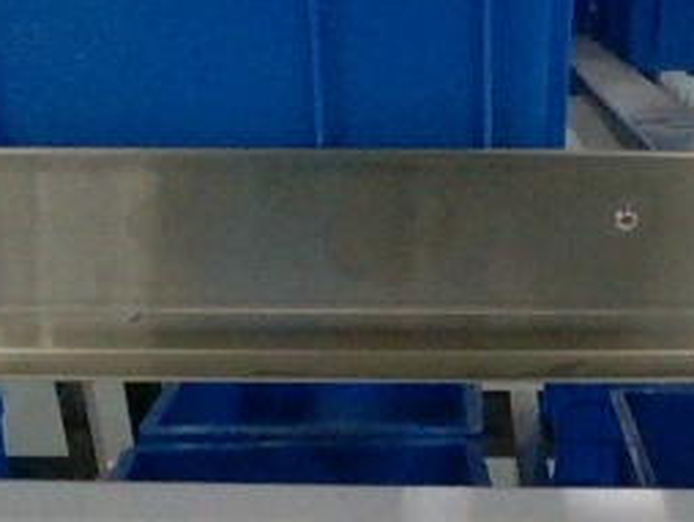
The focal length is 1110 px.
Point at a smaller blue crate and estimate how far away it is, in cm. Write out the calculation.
Location: (321, 463)
Edges: (118, 461), (484, 461)
Size in pixels = 484 - 118 = 366 px
Physical size ≈ 34.8 cm
Distance from the camera = focal length * physical size / size in pixels = 1110 * 34.8 / 366 = 105.5 cm
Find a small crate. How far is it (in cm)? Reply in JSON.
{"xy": [192, 416], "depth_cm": 119.2}
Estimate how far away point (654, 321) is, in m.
0.469
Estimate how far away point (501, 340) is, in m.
0.477
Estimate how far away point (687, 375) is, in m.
0.481
